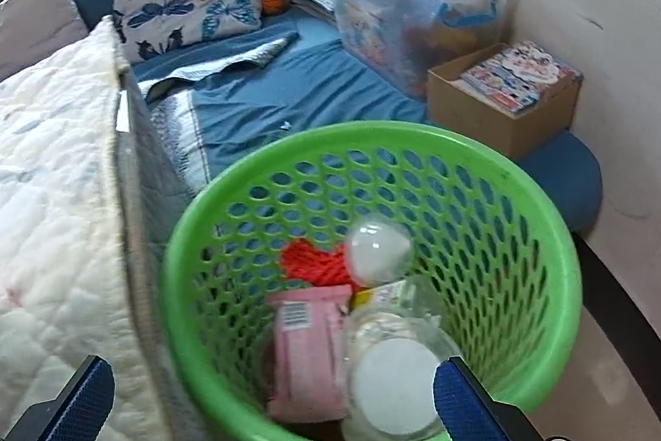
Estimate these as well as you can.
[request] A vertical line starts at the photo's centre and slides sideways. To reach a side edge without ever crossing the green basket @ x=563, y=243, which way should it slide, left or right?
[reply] Left
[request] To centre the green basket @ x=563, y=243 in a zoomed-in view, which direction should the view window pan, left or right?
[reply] Right
